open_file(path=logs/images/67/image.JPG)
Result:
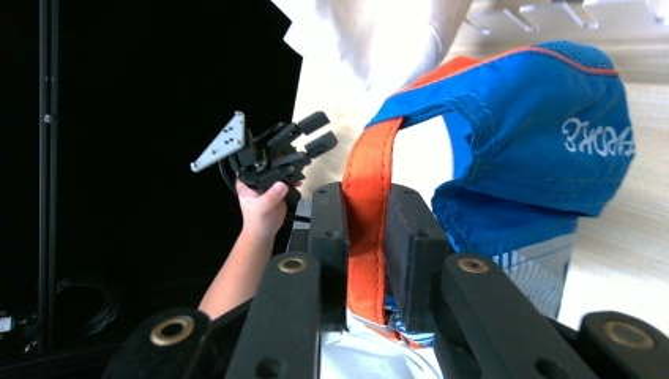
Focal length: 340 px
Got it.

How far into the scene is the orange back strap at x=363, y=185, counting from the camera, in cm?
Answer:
10.8
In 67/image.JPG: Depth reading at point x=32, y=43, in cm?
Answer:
87.3
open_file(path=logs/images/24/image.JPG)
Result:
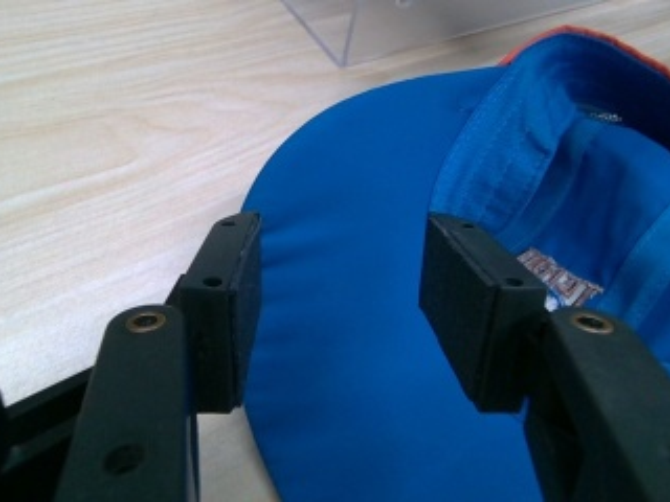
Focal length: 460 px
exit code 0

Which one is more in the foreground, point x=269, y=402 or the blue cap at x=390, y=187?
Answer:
point x=269, y=402
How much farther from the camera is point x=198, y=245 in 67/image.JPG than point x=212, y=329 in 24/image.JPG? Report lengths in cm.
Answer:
122.6
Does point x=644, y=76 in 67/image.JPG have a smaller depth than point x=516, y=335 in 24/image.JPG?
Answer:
no
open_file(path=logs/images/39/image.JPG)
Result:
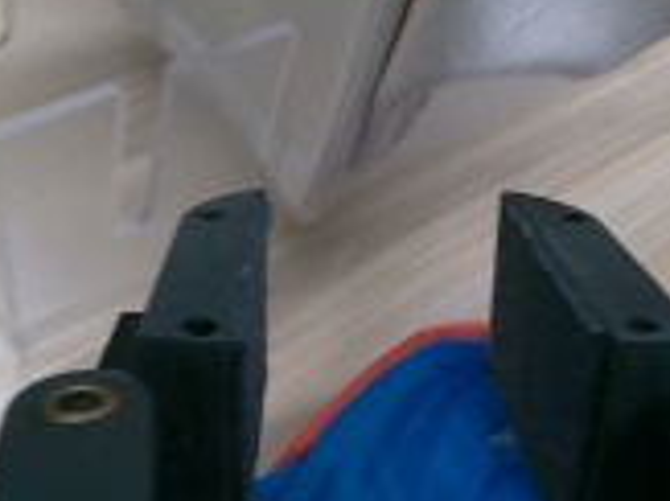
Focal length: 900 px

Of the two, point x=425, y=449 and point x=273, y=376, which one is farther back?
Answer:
point x=273, y=376
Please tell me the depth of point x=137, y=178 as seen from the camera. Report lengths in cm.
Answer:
17.7
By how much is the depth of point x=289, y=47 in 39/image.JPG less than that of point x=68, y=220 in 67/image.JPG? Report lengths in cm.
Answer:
86.3
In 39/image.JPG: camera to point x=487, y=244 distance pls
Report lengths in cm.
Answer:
24.4
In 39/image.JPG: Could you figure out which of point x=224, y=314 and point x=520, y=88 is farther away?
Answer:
point x=520, y=88
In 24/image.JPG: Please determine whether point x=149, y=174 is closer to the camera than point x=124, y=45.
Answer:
yes
